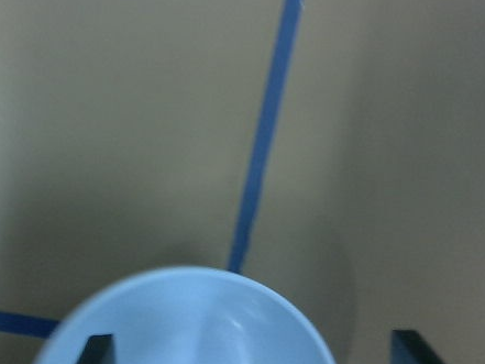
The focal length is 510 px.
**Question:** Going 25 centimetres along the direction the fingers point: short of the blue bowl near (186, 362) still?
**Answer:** no

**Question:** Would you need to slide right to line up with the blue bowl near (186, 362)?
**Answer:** no

